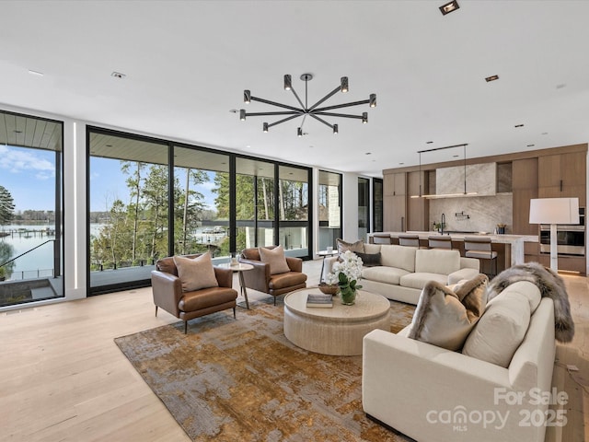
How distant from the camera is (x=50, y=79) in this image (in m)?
3.49

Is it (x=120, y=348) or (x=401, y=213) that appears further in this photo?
(x=401, y=213)

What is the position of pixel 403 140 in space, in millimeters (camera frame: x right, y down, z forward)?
(2297, -1696, 6301)

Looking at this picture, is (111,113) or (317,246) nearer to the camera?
(111,113)

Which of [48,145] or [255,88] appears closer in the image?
[255,88]

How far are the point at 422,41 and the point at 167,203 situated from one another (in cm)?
514

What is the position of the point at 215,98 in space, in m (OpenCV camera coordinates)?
(-1.06, -1.65, 4.02)

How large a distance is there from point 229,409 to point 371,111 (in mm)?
4234

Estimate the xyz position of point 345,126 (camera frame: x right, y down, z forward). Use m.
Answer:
(0.91, -1.68, 5.34)

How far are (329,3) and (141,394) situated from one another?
3.29 m

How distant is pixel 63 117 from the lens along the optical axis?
15.7 feet

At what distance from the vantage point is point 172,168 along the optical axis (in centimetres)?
600

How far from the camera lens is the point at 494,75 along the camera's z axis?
3.36 m

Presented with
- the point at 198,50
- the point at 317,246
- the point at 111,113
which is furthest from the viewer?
the point at 317,246

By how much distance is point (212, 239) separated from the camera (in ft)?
22.7

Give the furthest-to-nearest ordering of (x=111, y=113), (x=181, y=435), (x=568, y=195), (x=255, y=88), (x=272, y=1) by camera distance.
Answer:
1. (x=568, y=195)
2. (x=111, y=113)
3. (x=255, y=88)
4. (x=272, y=1)
5. (x=181, y=435)

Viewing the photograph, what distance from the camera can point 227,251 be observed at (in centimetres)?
712

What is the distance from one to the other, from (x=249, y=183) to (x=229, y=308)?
14.1 ft

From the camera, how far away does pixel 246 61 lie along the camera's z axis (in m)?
3.07

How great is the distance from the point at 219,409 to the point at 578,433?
7.56 feet

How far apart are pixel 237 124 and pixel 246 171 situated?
8.20 feet

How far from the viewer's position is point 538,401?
1.39 m

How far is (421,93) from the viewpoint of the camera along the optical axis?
3.87 meters
